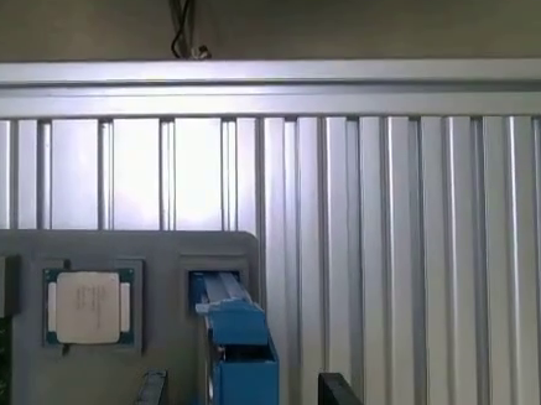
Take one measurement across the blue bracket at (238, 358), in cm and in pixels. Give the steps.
True size: about 2.1 cm
Opposite edges: (211, 363), (276, 353)
Apparent size = sqrt((276 - 211)^2 + (363 - 353)^2) = 66 px
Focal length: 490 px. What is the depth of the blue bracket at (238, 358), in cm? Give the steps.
Depth = focal length * true size / apparent size = 490 * 2.1 / 66 = 15.6 cm
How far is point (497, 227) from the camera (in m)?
0.308
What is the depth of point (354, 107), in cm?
31.1
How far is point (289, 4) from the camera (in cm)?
115.4
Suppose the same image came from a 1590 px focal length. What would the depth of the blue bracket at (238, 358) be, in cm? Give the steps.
Depth = focal length * true size / apparent size = 1590 * 2.1 / 66 = 50.6 cm
